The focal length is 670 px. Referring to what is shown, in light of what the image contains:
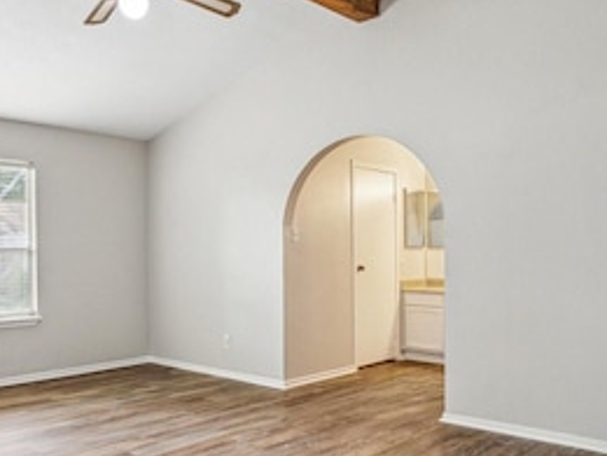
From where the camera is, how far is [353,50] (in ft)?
17.4

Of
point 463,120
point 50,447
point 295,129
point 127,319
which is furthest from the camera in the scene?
point 127,319

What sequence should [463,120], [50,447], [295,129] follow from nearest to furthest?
[50,447]
[463,120]
[295,129]

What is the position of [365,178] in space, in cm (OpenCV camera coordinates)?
(59, -49, 691)

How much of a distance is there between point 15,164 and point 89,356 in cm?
200

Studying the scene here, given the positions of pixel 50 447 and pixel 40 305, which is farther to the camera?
pixel 40 305

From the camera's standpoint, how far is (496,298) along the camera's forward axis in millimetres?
4640

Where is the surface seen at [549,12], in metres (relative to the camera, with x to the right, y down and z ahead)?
(1.51, -1.34, 4.45)

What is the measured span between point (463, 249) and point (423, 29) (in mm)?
1580

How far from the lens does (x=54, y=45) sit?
475 centimetres

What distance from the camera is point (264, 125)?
5.90 metres

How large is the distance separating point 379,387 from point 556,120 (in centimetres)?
272

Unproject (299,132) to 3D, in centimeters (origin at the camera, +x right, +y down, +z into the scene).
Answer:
(-6, -79, 564)

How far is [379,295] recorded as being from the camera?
23.3ft

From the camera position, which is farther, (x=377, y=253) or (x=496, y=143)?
(x=377, y=253)

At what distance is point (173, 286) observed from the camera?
6.73 m

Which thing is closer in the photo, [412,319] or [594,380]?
[594,380]

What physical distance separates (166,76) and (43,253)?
204 centimetres

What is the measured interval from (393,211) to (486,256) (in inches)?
109

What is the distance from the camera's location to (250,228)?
236 inches

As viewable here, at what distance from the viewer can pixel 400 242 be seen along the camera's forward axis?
7.53m

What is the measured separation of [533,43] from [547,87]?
30 centimetres

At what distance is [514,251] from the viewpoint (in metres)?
4.57
